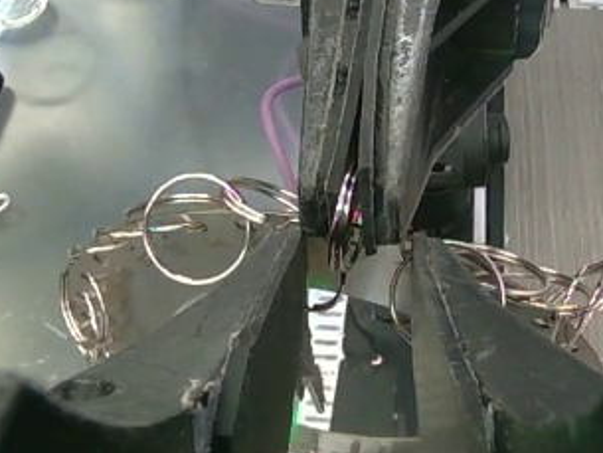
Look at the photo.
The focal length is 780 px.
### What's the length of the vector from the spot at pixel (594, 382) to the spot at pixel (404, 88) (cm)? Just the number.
6.8

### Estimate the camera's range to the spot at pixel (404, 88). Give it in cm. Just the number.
13.1

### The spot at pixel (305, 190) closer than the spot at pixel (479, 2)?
Yes.

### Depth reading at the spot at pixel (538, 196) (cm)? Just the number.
59.1

